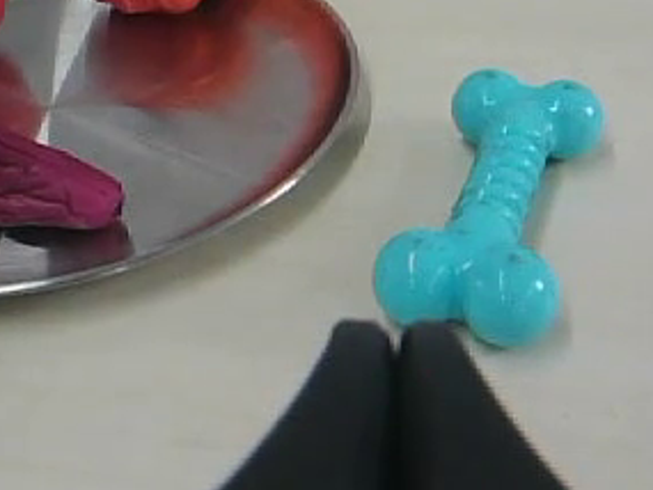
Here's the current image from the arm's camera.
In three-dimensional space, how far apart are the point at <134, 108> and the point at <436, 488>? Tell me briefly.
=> Looks like 412 mm.
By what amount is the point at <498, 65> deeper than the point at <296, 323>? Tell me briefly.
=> 117 mm.
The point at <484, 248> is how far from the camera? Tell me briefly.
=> It's 375 mm away.
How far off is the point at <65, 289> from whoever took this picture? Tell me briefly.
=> It's 400 mm away.
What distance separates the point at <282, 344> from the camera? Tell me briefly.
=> It's roughly 376 mm from the lens.
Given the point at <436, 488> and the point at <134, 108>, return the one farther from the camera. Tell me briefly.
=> The point at <134, 108>, it's more distant.
